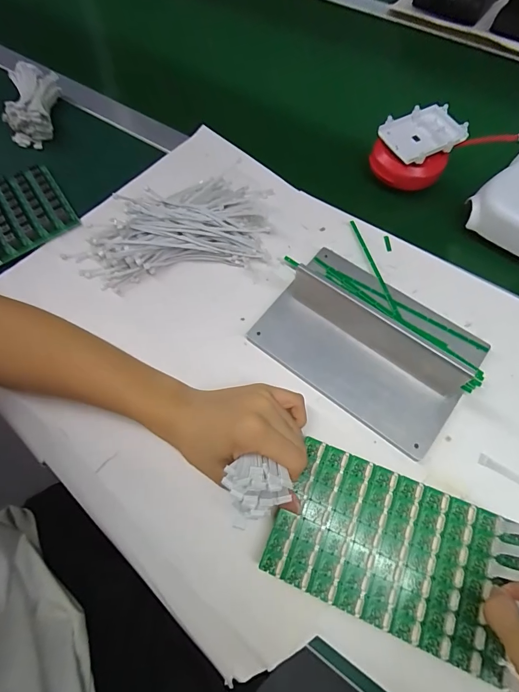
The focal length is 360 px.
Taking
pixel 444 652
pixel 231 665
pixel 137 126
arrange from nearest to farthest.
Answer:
pixel 444 652, pixel 231 665, pixel 137 126

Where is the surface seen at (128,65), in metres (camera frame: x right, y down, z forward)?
(-0.266, -0.567, 0.730)

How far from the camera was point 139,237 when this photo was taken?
0.395 metres

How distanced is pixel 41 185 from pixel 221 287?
0.865ft

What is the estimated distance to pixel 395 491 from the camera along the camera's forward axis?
11.79 inches

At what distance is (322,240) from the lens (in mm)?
421

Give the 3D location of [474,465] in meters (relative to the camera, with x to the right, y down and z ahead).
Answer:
(0.193, 0.108, 0.322)

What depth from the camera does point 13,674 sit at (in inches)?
10.82

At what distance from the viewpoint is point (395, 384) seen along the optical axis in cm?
33.9

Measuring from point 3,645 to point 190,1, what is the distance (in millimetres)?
1016

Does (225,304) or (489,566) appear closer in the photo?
(489,566)

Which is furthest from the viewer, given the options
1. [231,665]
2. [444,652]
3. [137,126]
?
[137,126]

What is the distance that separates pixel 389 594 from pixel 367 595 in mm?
17

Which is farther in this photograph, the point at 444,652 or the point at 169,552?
the point at 169,552

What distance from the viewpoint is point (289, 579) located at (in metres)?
0.280

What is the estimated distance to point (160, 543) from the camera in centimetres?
31.3

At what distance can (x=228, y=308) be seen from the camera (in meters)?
0.387

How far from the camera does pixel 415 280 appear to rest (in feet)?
1.281

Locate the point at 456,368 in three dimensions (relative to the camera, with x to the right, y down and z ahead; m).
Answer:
(0.163, 0.019, 0.298)

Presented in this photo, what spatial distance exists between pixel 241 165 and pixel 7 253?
0.295 metres

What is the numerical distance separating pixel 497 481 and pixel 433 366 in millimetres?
117

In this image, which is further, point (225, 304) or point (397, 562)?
point (225, 304)

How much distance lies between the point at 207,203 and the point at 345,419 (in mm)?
282
